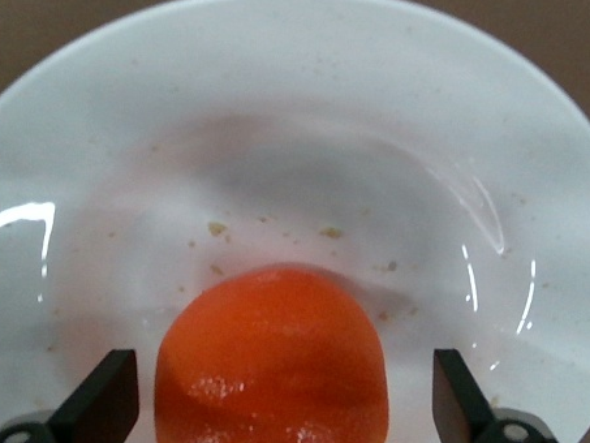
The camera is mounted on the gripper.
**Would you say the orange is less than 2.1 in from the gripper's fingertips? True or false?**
True.

